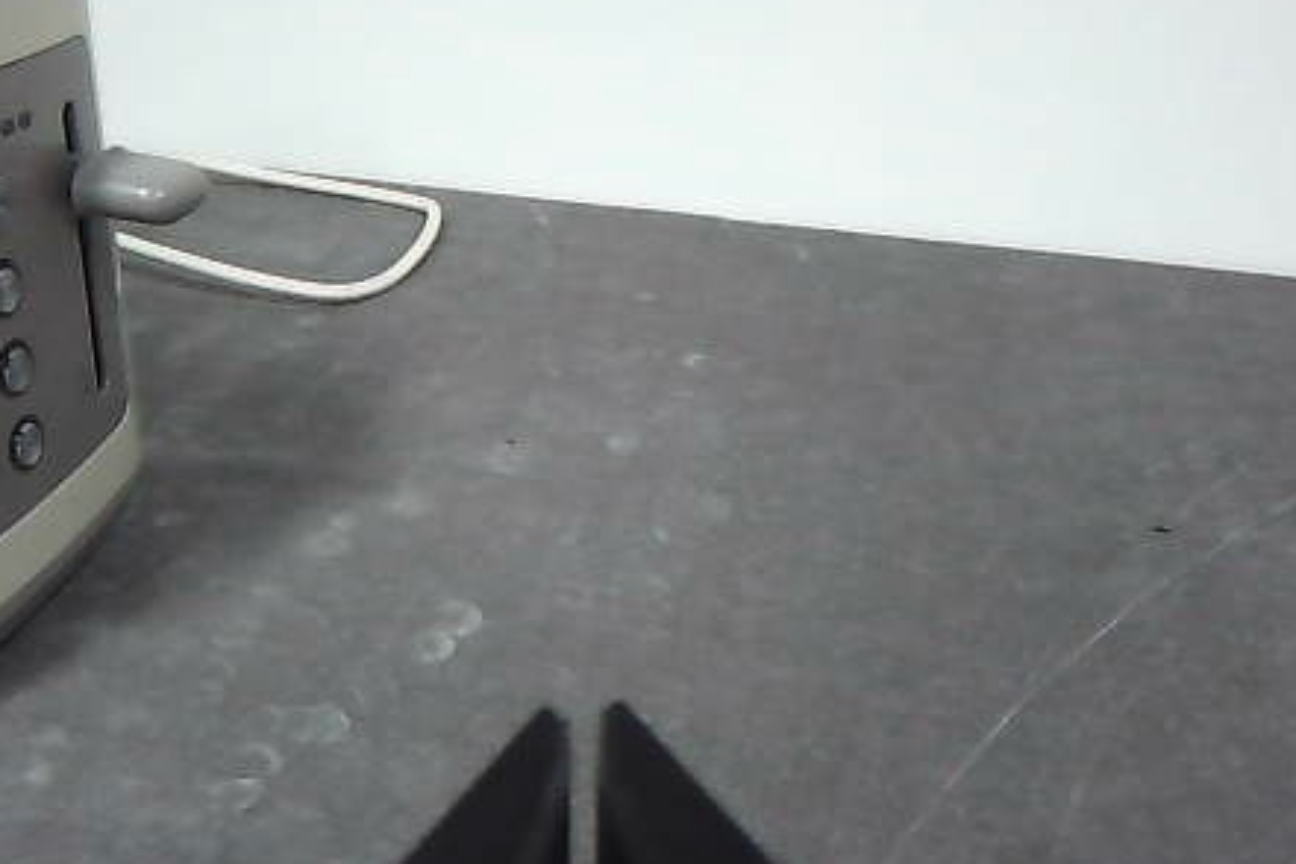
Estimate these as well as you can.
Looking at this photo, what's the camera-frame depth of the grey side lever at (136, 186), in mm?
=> Estimated at 339 millimeters.
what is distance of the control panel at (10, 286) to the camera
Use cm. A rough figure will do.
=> Roughly 32 centimeters.
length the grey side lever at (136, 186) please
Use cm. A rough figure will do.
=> It's 3 centimeters long.
